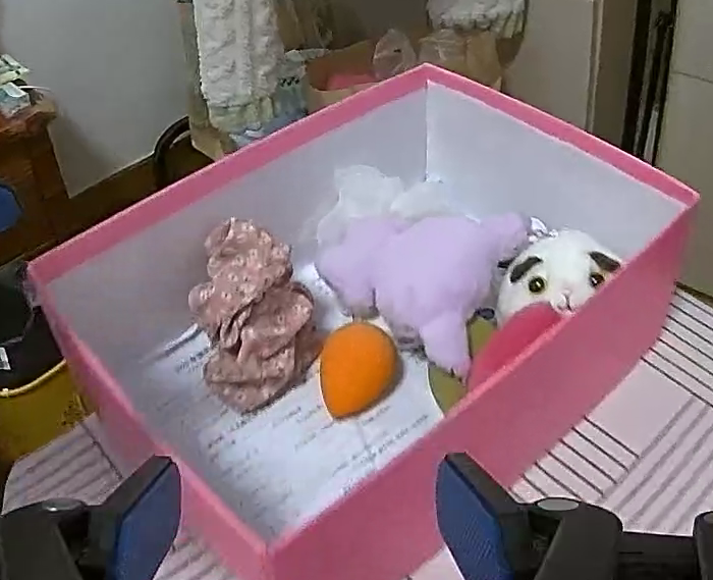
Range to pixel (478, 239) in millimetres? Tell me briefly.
The camera depth at pixel (478, 239) is 409mm.
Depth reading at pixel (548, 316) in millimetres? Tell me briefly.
From the viewpoint of this photo, pixel (548, 316) is 362mm away.
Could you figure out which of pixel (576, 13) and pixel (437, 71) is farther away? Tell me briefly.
For pixel (576, 13) versus pixel (437, 71), the deeper object is pixel (576, 13).
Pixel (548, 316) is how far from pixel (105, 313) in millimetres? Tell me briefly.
Pixel (548, 316) lies at a distance from pixel (105, 313) of about 233mm.
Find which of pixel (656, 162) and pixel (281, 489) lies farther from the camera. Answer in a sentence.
Given pixel (656, 162) and pixel (281, 489), the farther one from the lens is pixel (656, 162).
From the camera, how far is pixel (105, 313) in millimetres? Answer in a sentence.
Relative to the camera, pixel (105, 313) sits at a depth of 398mm.
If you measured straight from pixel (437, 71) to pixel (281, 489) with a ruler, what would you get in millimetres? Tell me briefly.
The real-world distance between pixel (437, 71) and pixel (281, 489) is approximately 278mm.
